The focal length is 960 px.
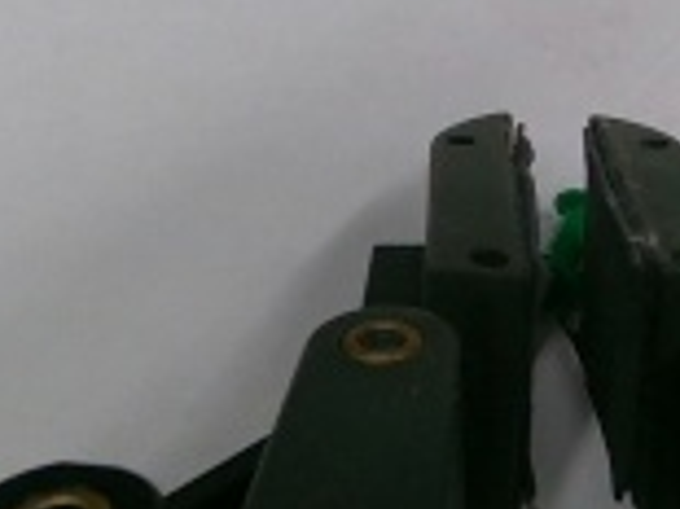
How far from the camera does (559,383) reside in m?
0.101

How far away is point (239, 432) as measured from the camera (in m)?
0.104

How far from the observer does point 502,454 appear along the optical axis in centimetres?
7.5

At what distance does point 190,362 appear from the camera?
0.352 feet

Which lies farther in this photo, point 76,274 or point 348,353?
point 76,274

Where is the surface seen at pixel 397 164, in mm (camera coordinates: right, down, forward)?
(7, -11, 118)

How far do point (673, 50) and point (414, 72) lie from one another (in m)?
0.037

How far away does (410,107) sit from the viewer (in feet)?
0.400

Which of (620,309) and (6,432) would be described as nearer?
(620,309)

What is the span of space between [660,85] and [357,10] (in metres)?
0.042

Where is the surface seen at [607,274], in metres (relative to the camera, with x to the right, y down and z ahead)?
(0.024, 0.002, 0.082)

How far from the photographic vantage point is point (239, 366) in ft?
0.351

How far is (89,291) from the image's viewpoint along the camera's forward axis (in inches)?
4.36

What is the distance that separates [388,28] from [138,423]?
6.0 centimetres

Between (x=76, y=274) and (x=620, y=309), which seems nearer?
(x=620, y=309)

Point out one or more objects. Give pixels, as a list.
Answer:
- green pushpin (572, 217)

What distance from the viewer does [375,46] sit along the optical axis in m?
0.126

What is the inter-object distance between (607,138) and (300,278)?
0.132 feet
